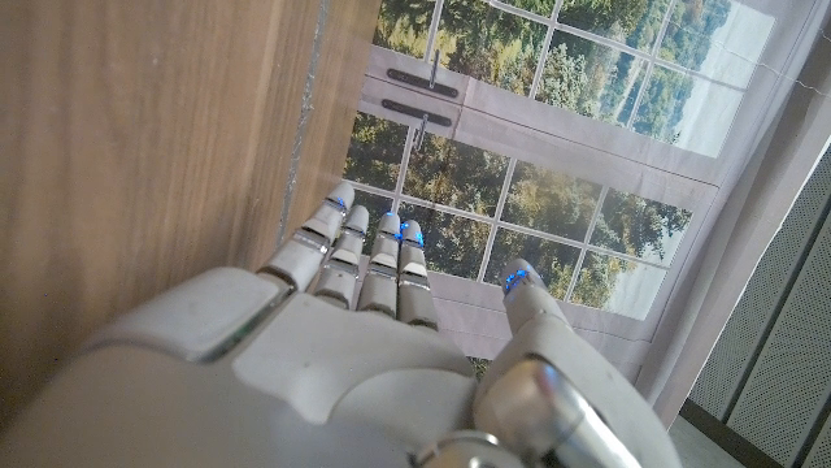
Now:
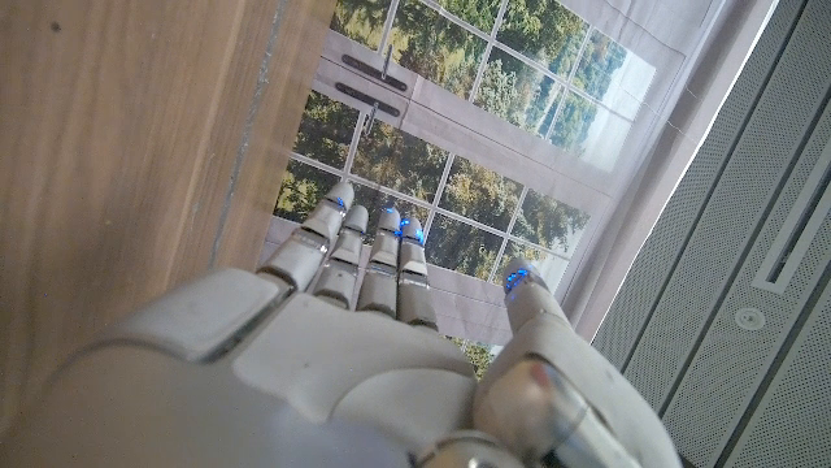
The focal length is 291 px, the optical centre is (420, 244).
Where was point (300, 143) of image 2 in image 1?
[350, 169]
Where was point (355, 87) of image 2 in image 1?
[402, 102]
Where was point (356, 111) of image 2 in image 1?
[405, 126]
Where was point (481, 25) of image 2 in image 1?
[538, 8]
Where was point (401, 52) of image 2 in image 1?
[450, 55]
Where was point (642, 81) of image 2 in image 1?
[755, 37]
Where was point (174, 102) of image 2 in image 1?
[199, 147]
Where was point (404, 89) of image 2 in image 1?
[455, 95]
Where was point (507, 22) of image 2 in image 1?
[570, 0]
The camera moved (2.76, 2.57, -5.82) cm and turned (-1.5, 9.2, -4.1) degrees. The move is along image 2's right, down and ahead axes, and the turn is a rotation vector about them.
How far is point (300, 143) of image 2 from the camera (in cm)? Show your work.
In image 1: (350, 169)
Lens distortion: small
Without the rotation = (350, 169) rotated by (1.5, -9.2, 4.1) degrees = (304, 150)
Disparity in y = 150 - 143 = 7 px, too small to triangulate
Estimated depth ≈ 54.2 cm
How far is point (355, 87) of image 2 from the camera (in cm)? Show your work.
In image 1: (402, 102)
Lens distortion: small, but non-square pixels can throw off triangulation
Estimated depth ≈ 54.2 cm
